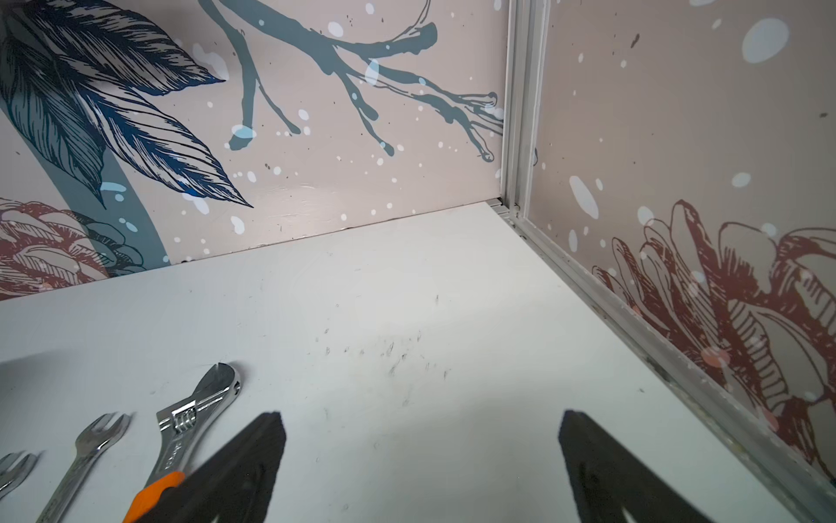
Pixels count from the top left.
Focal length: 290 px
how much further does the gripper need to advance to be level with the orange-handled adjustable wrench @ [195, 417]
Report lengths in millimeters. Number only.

86

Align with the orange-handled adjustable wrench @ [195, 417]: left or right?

left

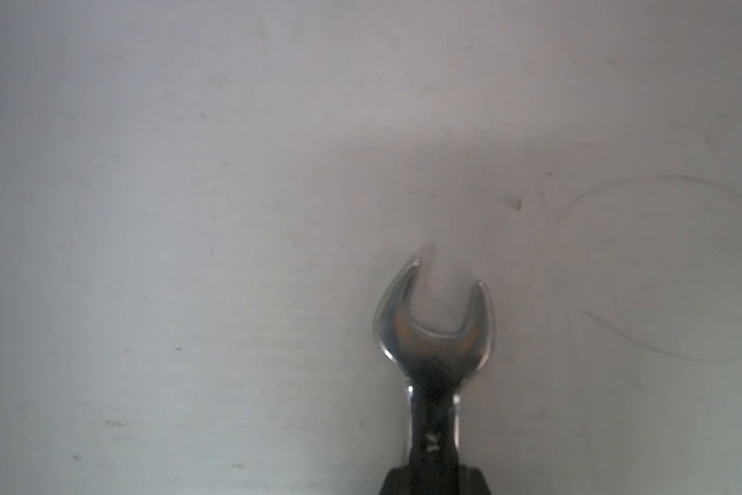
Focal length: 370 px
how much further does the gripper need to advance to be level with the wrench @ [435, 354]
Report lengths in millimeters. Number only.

10

